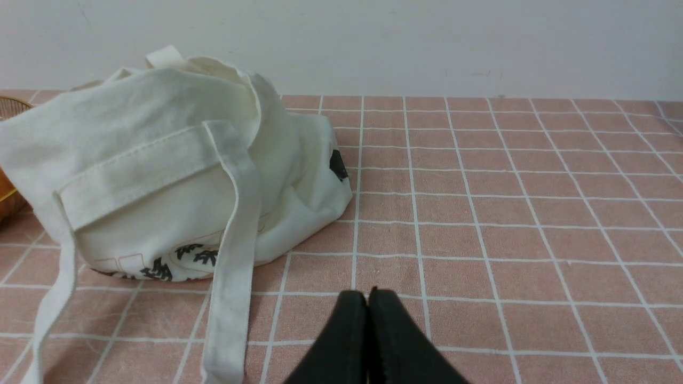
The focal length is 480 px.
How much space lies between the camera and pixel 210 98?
29.7 cm

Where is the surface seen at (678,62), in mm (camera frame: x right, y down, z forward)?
(353, -141, 505)

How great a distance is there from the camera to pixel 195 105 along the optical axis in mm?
285

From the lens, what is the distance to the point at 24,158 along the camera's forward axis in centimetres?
26.7

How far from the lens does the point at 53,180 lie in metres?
0.27

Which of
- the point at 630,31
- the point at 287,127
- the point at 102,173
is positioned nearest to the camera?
the point at 102,173

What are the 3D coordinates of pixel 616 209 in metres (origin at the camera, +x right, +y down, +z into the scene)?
(0.215, 0.009, 0.381)

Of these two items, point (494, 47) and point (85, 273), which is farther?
point (494, 47)

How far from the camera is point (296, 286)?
1.013ft

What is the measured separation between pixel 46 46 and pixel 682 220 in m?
0.62

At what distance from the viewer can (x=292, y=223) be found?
1.048ft

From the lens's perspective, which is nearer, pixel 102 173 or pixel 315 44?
pixel 102 173

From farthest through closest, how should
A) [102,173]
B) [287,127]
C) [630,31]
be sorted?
[630,31] > [287,127] > [102,173]

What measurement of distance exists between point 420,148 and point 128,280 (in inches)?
10.62

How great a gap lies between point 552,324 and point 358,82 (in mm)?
469

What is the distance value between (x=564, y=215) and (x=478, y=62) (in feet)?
0.71

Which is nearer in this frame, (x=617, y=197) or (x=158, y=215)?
(x=158, y=215)

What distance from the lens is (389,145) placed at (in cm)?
45.4

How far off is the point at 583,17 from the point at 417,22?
16.3 centimetres

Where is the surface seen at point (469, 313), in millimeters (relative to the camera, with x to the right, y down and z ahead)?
(78, 71, 295)

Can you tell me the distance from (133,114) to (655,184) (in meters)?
0.41

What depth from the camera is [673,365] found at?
267 millimetres

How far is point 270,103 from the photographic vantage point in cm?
33.9
